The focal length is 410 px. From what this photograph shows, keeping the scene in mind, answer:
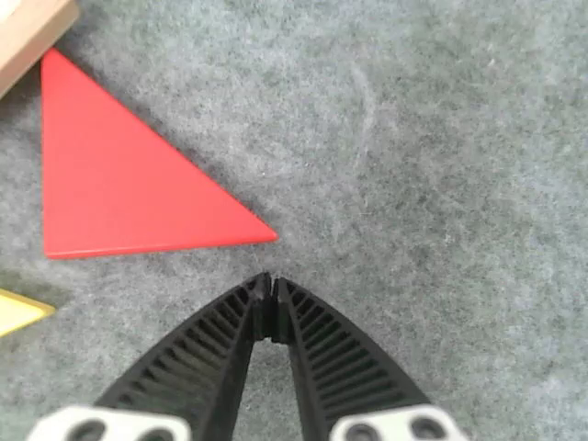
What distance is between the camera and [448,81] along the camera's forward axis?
0.15 m

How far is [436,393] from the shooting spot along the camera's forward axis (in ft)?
0.46

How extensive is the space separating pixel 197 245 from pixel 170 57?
0.217ft

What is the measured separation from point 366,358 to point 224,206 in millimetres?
64

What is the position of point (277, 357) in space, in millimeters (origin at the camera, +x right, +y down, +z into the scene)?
(-9, 44, 134)

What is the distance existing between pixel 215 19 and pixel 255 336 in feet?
0.35

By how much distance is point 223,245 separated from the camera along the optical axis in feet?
0.42

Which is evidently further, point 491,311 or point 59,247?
point 491,311

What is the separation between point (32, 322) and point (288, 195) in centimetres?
8.8

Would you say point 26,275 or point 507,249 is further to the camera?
point 507,249

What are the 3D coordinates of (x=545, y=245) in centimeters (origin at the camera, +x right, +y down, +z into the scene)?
(8.8, 0.9, 15.2)

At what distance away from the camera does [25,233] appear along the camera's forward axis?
12.8cm

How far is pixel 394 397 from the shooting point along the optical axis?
0.264ft

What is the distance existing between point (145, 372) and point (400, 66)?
0.13 m

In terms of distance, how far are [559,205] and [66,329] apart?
0.17m

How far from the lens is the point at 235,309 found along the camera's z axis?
114mm

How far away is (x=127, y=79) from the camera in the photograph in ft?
0.45

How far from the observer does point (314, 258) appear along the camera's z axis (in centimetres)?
13.9

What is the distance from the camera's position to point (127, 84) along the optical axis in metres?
0.14

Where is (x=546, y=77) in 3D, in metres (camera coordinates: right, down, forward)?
(0.092, -0.055, 0.158)

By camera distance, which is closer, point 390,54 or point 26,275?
point 26,275
